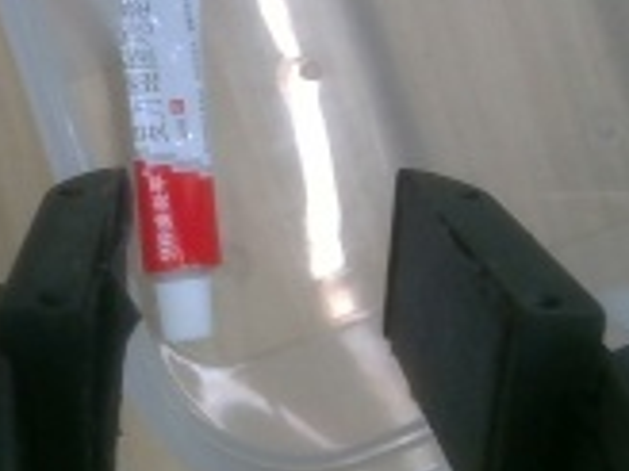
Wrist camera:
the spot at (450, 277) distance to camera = 0.088 m
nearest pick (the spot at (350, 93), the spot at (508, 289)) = the spot at (508, 289)
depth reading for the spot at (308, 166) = 0.243 m
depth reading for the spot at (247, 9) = 0.237 m
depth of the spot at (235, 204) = 0.238 m
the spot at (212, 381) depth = 0.238 m
